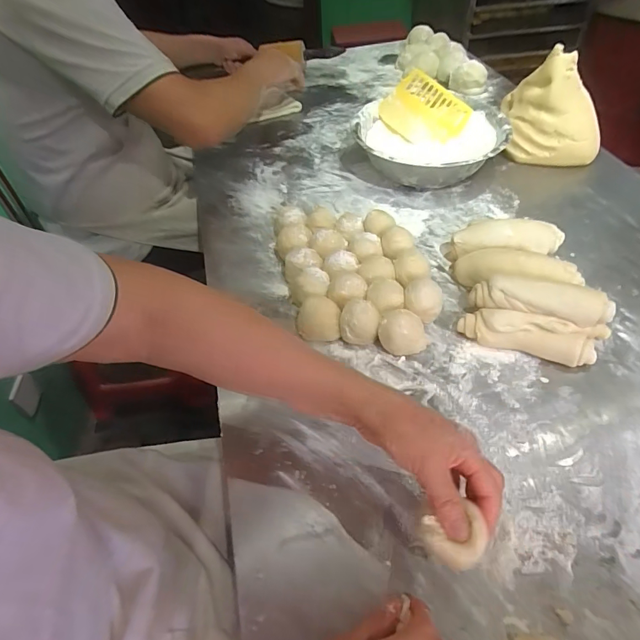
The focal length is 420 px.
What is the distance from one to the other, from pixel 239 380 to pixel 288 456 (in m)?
0.127

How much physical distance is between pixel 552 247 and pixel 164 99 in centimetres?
65.4

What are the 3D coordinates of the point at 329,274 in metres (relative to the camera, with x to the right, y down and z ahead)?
(0.013, -0.064, 0.588)

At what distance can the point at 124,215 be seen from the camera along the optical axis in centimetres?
92.9

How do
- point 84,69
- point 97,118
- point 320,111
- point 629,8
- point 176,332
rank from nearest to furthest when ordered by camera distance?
point 176,332, point 84,69, point 97,118, point 320,111, point 629,8

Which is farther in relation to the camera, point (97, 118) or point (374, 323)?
point (97, 118)

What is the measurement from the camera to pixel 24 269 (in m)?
0.264

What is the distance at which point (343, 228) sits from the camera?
25.56 inches

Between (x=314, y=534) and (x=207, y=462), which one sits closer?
(x=314, y=534)

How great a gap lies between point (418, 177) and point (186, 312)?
1.711 feet

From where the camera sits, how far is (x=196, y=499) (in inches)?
20.15

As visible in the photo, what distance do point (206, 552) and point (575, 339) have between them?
49.2 cm

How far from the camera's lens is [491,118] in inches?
31.28

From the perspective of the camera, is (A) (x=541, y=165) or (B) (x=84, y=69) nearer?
(B) (x=84, y=69)

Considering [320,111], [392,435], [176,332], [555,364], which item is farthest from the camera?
[320,111]

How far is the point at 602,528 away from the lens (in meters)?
0.402

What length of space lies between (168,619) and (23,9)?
83.0 centimetres

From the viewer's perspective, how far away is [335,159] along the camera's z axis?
0.872 m

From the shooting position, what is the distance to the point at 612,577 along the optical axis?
37.5 cm

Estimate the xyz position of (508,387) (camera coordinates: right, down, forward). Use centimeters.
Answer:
(22.6, 8.0, 50.3)

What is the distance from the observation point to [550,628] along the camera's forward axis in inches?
14.00

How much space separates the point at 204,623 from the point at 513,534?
0.981 feet

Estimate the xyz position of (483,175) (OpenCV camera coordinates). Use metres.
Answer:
(0.317, -0.279, 0.815)
